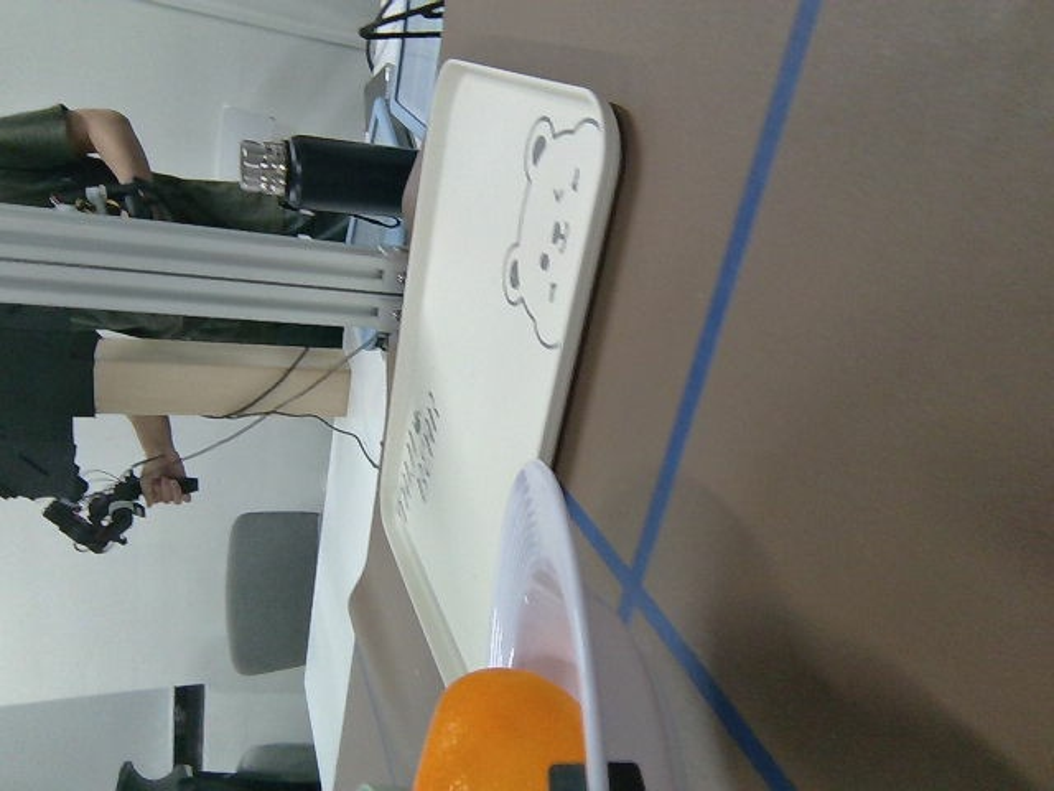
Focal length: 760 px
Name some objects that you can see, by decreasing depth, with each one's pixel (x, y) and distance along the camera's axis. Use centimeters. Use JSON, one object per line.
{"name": "black cylinder", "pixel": [345, 177], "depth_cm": 76.0}
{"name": "white bear tray", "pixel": [519, 175], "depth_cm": 44.4}
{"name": "orange object", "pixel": [496, 729], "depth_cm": 18.6}

